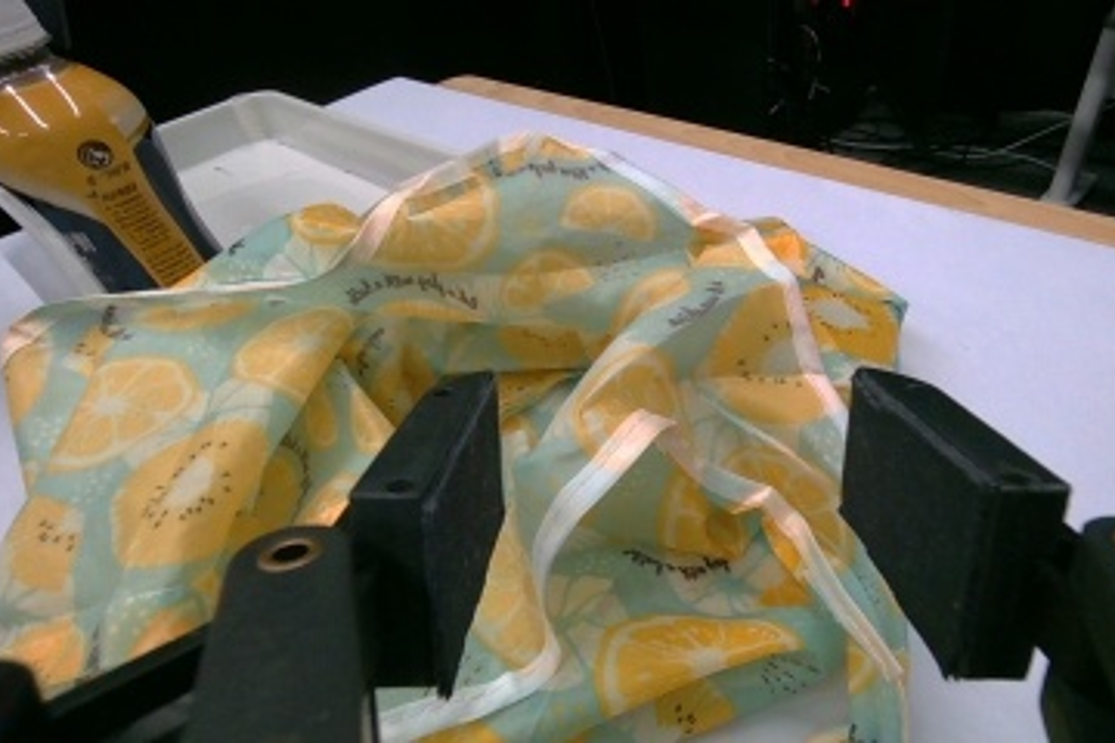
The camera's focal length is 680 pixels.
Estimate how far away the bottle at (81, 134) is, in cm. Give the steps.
Real size ≈ 6.1 cm
Edge pixels: (19, 199), (124, 90)
Size in the image = sqrt((124 - 19)^2 + (199 - 90)^2) = 151 px
Depth = focal length * real size / size in the image = 680 * 6.1 / 151 = 27.5 cm
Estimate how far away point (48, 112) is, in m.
0.259
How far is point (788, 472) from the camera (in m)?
0.198
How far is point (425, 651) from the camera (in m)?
0.071
